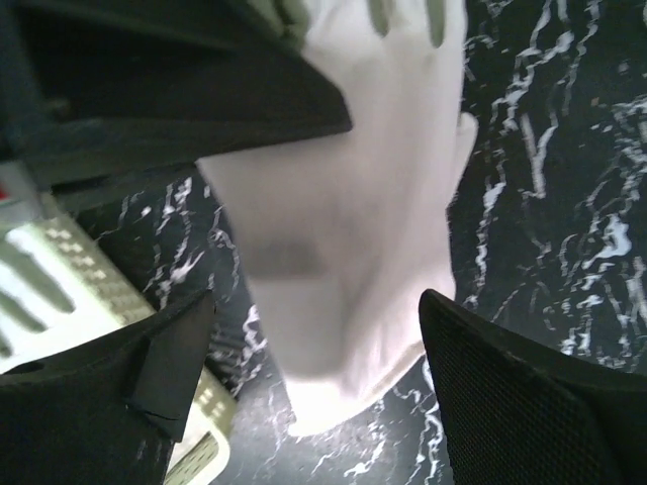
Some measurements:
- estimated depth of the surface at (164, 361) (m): 0.104
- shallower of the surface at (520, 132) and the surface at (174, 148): surface at (174, 148)
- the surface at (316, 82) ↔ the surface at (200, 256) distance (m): 0.285
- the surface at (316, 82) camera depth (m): 0.110
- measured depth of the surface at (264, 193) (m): 0.104
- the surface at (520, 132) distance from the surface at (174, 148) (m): 0.373
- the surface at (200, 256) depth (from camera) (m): 0.367
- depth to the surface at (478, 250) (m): 0.370
